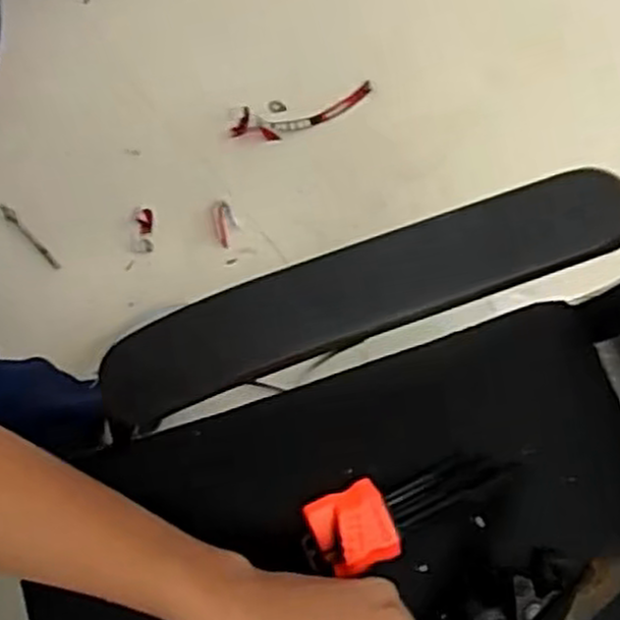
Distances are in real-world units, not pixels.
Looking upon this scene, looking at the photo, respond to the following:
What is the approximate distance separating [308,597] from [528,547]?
19.3cm

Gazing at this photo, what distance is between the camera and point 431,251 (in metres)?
0.394

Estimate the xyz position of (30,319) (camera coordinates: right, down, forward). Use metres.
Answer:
(-0.365, 0.012, 1.054)

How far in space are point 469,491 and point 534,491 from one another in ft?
0.159

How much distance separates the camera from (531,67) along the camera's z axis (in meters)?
1.102

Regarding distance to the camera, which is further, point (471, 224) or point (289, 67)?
point (289, 67)

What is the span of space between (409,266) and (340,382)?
210 mm

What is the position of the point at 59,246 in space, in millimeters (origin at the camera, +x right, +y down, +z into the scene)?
(-321, -81, 1037)

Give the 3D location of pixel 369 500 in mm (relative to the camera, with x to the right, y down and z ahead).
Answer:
(39, 126, 539)

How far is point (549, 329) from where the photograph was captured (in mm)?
606

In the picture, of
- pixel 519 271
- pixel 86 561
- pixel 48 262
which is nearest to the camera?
pixel 519 271

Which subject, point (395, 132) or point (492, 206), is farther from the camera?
point (395, 132)

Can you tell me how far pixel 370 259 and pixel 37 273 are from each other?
757 mm

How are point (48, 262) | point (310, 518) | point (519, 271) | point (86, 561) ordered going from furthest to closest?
1. point (48, 262)
2. point (310, 518)
3. point (86, 561)
4. point (519, 271)

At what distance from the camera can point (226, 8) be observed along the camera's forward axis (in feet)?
3.767

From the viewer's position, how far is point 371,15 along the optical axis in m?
1.138

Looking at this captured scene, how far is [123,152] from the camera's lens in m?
1.092

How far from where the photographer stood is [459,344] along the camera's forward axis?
605mm

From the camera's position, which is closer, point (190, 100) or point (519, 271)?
point (519, 271)

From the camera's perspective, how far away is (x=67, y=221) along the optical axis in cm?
104.3

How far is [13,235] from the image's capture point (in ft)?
3.405

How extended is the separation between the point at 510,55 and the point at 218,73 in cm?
39.9

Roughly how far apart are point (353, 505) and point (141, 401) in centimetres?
19.9
